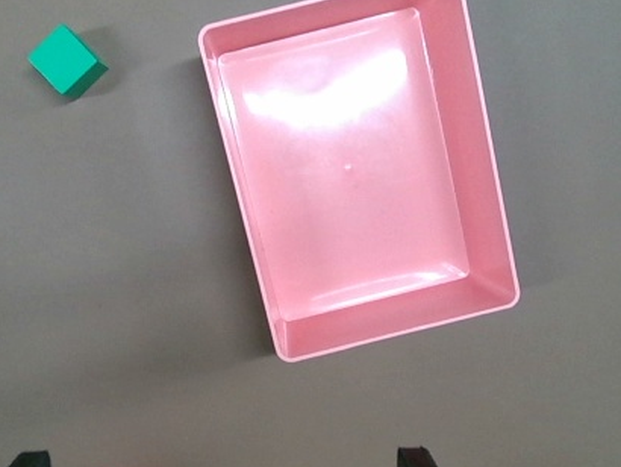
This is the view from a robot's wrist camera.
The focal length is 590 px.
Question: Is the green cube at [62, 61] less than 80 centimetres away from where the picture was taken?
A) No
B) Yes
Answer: B

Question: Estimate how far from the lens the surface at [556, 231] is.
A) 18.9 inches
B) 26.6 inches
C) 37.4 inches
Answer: B

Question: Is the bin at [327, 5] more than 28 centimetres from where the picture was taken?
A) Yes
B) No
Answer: A

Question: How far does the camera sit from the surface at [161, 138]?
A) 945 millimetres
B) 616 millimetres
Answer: B

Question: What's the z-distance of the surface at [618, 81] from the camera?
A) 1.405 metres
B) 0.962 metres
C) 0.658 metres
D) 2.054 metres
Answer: C

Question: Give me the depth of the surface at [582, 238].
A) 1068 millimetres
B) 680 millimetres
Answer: B

